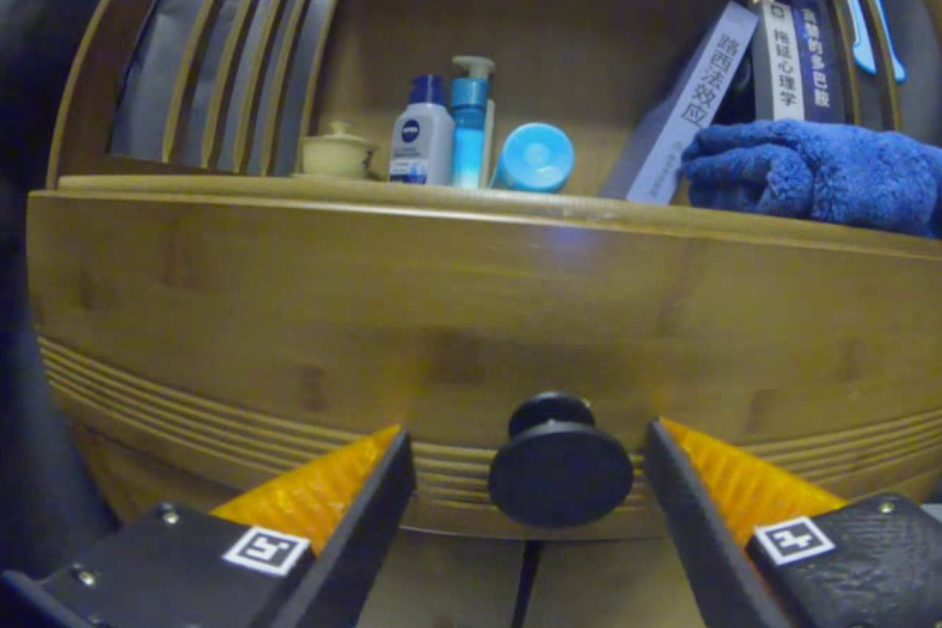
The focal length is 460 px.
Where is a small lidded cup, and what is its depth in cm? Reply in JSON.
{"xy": [338, 151], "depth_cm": 38.5}
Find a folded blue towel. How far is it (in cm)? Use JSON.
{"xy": [841, 176], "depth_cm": 14.9}
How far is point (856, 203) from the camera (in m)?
0.15
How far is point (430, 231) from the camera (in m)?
0.13
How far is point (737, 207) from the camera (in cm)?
22.3
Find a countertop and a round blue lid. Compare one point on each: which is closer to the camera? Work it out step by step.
Countertop: at (211, 186), depth ≈ 13.4 cm
Round blue lid: at (534, 159), depth ≈ 18.4 cm
Depths: 13.4 < 18.4
Answer: countertop
